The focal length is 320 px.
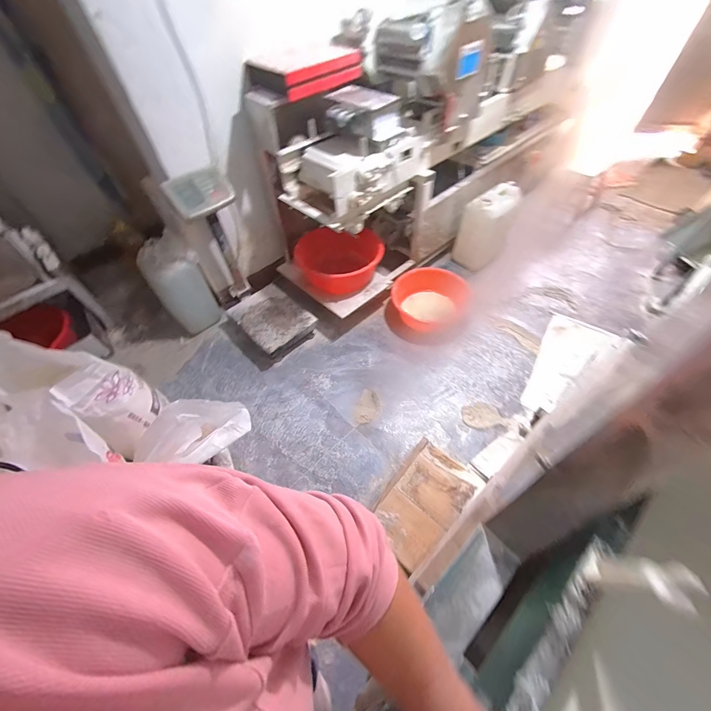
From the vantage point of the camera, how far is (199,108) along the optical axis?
140.4 centimetres

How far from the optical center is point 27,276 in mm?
1495

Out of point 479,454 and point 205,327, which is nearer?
point 479,454

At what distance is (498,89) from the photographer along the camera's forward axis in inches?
68.90

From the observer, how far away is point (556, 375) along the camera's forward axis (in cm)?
167.6

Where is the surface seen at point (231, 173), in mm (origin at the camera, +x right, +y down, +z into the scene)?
(-608, -898, 1569)

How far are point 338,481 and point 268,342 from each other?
2.568 ft

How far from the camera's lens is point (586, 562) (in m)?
0.470

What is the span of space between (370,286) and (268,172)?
0.776 m

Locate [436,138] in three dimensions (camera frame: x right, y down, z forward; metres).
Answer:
(0.380, -1.021, 1.497)

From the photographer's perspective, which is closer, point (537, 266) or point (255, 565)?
point (255, 565)

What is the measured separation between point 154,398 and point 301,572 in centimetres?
128.9

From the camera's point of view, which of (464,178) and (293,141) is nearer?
(293,141)

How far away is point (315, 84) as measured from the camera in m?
1.352

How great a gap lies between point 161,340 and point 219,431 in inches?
41.90

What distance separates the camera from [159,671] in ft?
0.379

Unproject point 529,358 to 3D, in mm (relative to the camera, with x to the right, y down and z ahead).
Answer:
(961, 19, 1761)

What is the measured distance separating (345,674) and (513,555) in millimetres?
793

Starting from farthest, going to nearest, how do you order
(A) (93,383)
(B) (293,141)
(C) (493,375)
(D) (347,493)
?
(C) (493,375), (B) (293,141), (D) (347,493), (A) (93,383)

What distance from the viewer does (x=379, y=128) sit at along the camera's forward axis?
133.0cm

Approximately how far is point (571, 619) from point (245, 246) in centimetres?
200.6

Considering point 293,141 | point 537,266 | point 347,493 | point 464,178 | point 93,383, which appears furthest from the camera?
point 537,266

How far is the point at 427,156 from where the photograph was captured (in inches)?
62.22
